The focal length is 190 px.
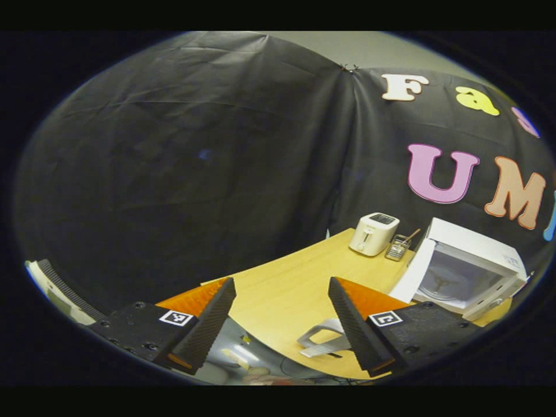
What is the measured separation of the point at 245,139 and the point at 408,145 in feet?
2.20

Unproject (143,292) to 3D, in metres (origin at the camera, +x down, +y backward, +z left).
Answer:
(0.363, -0.506, 0.525)

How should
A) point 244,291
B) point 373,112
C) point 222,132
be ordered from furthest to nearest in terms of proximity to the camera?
1. point 373,112
2. point 222,132
3. point 244,291

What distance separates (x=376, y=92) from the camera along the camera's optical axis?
654 mm

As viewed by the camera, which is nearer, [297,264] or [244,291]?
[244,291]

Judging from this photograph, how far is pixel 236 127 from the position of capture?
53.5cm

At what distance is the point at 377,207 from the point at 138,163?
945 millimetres

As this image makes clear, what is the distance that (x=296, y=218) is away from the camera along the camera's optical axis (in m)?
0.82

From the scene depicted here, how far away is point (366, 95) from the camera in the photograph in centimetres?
69.8

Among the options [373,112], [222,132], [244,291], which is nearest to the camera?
[244,291]

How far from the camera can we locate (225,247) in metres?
0.66

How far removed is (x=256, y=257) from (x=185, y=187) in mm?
437

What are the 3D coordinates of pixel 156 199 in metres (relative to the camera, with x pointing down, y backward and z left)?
(-0.032, -0.469, 0.367)

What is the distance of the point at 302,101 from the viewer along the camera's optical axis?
24.42 inches

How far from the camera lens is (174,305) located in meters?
0.09

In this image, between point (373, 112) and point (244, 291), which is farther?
point (373, 112)

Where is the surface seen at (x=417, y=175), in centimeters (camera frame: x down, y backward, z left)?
(-16.0, -60.6, -58.6)

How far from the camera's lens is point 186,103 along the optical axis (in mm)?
420

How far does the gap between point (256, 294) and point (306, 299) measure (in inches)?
4.79

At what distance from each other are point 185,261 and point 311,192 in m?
0.62

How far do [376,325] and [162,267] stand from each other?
26.84 inches

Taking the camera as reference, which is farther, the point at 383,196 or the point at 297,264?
the point at 383,196

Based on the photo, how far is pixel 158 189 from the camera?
18.32 inches
